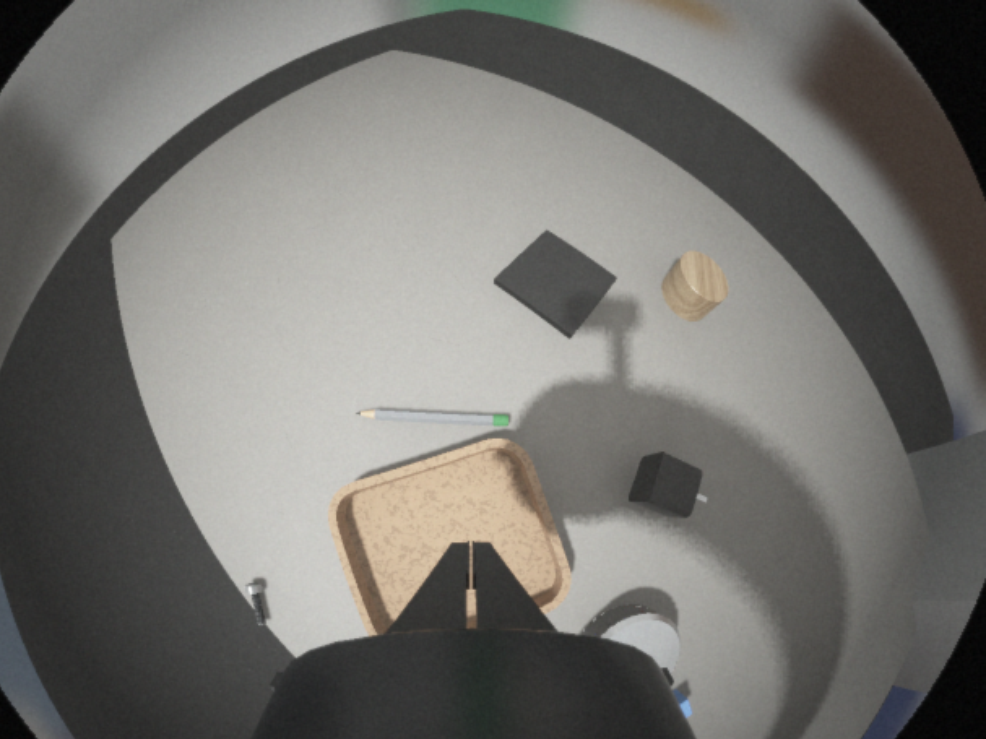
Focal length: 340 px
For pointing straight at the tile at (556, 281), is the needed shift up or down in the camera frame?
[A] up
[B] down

A

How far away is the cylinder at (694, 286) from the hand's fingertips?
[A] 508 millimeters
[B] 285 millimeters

B

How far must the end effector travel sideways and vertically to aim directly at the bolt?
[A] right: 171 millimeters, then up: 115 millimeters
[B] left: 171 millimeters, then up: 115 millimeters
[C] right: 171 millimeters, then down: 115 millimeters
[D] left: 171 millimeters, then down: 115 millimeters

D

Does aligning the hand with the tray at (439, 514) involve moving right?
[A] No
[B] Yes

A

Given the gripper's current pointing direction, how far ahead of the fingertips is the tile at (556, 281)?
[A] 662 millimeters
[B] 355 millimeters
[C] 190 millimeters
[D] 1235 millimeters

C

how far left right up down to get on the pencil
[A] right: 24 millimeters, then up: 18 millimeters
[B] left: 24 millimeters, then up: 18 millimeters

B

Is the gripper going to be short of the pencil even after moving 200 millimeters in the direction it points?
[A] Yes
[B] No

B

